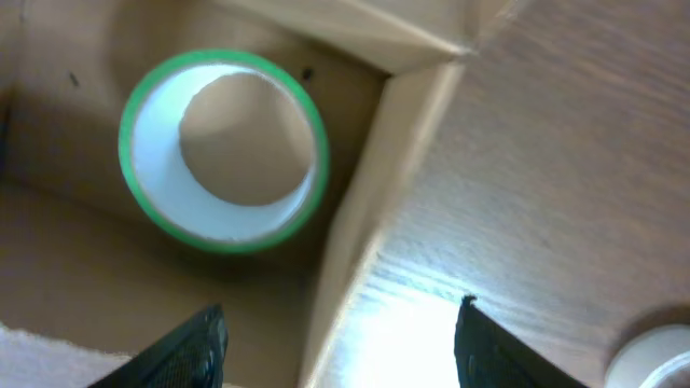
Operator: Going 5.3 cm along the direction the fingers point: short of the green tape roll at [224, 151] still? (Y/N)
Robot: Y
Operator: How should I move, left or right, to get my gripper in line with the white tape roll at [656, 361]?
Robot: right
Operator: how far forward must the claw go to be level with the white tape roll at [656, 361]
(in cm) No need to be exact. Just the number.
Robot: 10
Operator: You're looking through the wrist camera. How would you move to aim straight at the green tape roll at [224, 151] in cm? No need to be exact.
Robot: 7 to the left; 1 up
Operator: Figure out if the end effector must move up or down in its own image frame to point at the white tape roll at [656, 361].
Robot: down
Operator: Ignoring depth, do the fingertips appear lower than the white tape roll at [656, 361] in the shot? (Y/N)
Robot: N
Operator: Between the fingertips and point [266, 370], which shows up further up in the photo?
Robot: the fingertips
